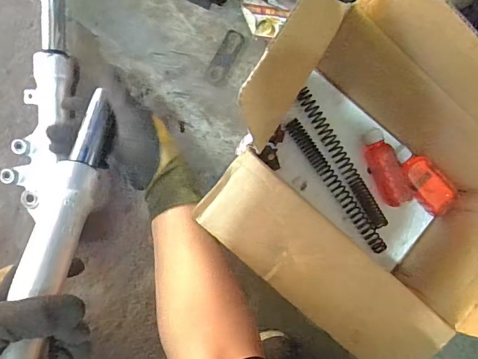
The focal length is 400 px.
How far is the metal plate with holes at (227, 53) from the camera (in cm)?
60.7
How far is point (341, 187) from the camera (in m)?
0.61
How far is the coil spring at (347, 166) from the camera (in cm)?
61.2
